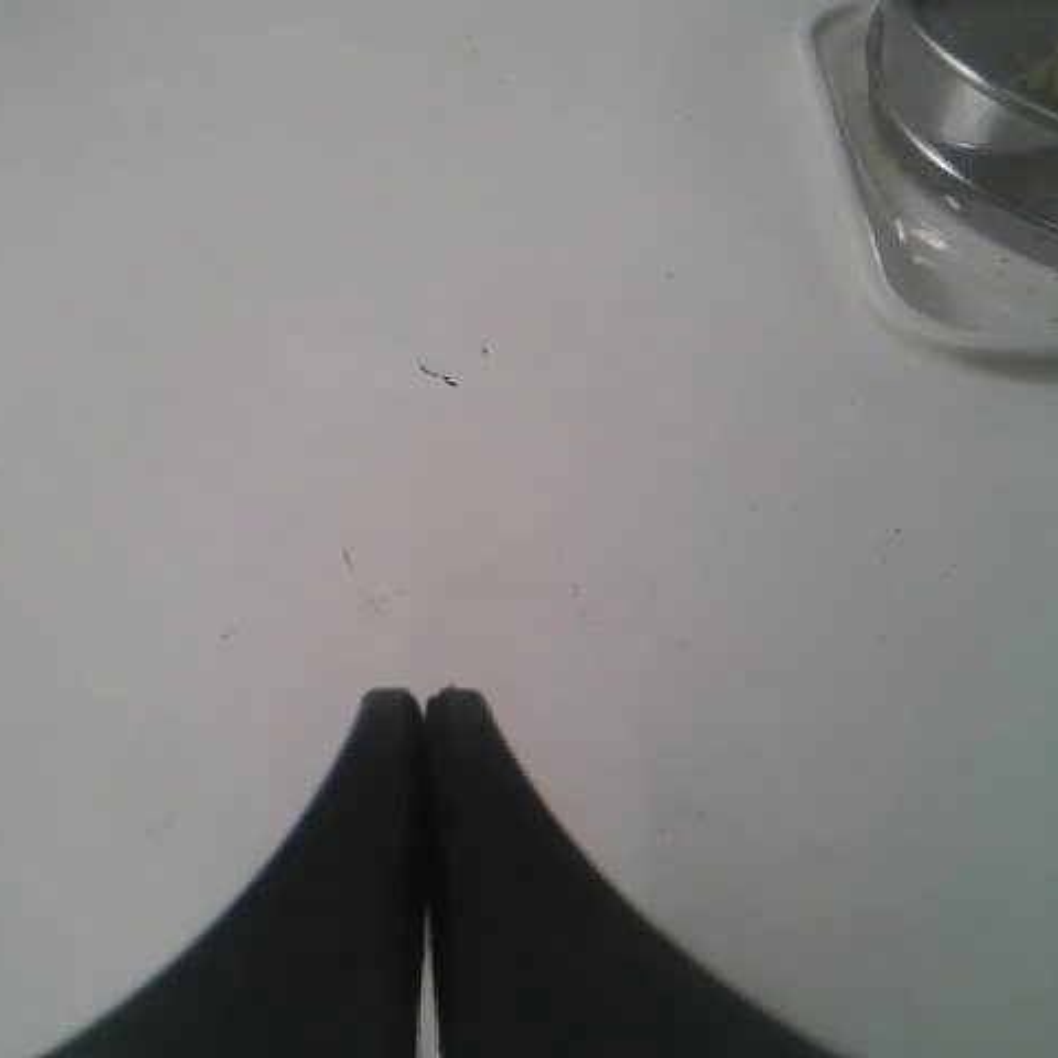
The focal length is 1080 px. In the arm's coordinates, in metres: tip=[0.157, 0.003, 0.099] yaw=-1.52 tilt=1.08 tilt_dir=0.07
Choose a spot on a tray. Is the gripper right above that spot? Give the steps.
Tray: pixel (940, 309)
Going straight down, the gripper lands at: (438, 1029)
Error right in the image: about 0.147 m
Error up in the image: about 0.187 m
Image right, in the arm's axes = (cos(yaw), sin(yaw)) = (cos(-1.52), sin(-1.52)) = (0.051, -0.999)
Image up, in the arm's axes = (-sin(yaw), cos(yaw)) = (0.999, 0.051)
Move = error right * image right + error up * image up = 0.147 * (0.051, -0.999) + 0.187 * (0.999, 0.051) = (0.194, -0.137) m
New position = tip + move = (0.157, 0.003) + (0.194, -0.137) = (0.351, -0.134) m
Length of the move = sqrt(0.194^2 + (-0.137)^2) = 0.237 m
Lined up (within 0.02 m)? 0.237 >= 0.02, so no
